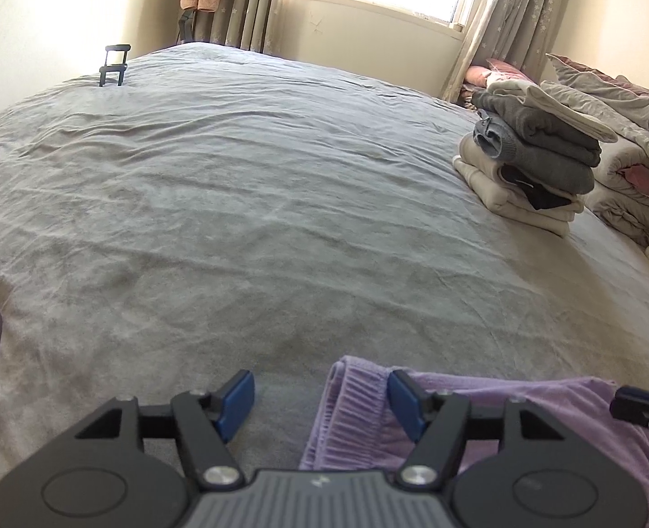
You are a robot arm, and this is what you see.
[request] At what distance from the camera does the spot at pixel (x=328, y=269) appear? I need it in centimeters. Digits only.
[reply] 24.0
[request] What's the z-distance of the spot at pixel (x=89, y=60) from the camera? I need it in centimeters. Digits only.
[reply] 122.4
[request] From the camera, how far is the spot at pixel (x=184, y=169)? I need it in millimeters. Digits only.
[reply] 314
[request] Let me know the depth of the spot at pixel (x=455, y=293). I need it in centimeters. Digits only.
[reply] 25.6
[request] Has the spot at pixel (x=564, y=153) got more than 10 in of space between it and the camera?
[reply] yes
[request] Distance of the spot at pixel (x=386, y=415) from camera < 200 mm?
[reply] yes
